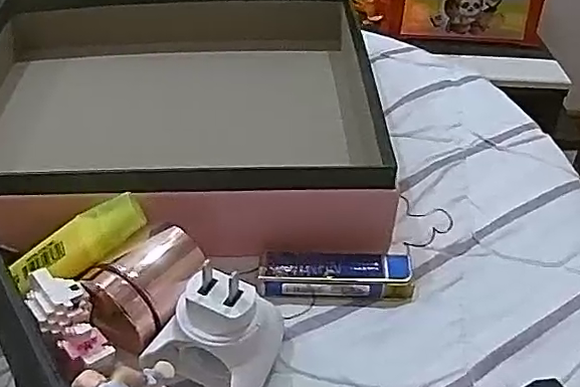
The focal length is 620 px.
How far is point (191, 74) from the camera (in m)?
0.467
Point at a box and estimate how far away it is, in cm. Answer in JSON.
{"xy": [227, 104], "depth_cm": 44.0}
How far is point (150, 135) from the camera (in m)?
0.415
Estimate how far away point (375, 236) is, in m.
0.330
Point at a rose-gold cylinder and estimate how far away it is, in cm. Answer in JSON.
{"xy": [138, 289], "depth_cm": 28.0}
